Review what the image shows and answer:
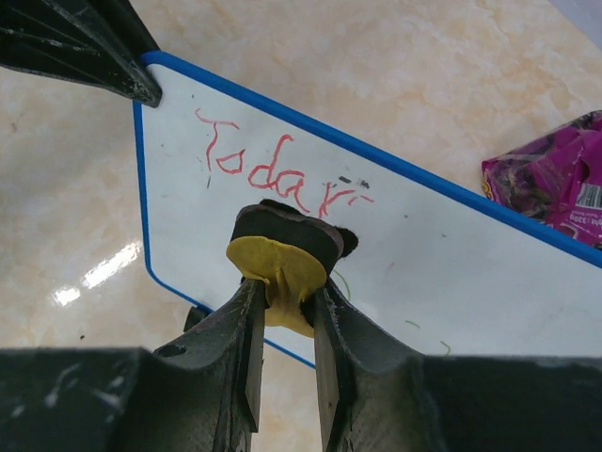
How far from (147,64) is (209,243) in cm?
12.3

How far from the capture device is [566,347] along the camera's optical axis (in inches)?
8.00

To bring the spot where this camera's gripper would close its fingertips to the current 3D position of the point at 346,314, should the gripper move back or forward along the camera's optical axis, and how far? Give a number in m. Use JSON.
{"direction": "back", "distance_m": 0.050}

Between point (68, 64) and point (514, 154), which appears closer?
point (68, 64)

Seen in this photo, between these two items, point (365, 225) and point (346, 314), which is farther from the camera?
point (365, 225)

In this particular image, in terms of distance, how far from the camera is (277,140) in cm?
19.0

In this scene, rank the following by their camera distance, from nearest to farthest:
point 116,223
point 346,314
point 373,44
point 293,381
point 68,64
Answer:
point 346,314
point 68,64
point 293,381
point 116,223
point 373,44

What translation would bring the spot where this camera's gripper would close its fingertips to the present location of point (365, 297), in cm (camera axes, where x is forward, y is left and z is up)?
(9.6, -4.7, -2.5)

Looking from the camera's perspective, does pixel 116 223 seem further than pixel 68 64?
Yes

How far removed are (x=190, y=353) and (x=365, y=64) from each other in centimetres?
40.8

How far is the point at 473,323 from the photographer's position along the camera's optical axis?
0.224 meters

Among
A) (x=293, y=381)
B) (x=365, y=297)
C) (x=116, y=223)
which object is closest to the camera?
(x=365, y=297)

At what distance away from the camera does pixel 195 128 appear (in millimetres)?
207

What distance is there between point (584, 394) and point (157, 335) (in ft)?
1.172

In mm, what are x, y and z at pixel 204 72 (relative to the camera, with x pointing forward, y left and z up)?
(185, 49, 79)

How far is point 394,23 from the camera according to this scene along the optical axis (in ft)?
1.393

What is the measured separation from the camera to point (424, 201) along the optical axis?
183 millimetres

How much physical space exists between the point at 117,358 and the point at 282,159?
0.168m

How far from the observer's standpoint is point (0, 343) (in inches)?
13.34

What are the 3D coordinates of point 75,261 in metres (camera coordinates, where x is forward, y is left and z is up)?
(0.358, 0.221, -0.031)

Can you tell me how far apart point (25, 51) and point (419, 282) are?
0.241m

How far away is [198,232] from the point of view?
262 millimetres

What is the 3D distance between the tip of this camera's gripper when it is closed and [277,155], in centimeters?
7.6

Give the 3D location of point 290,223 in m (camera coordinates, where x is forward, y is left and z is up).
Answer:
(0.118, 0.003, 0.002)

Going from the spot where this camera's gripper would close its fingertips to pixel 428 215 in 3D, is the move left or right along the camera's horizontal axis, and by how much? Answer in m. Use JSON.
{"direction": "right", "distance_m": 0.069}

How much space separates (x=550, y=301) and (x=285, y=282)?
6.28 inches

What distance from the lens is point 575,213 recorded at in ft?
0.975
